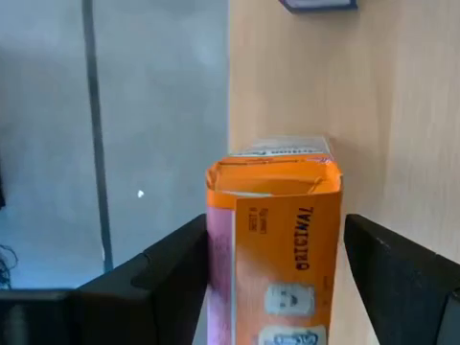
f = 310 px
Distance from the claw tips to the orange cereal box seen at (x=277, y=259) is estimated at 3 cm.
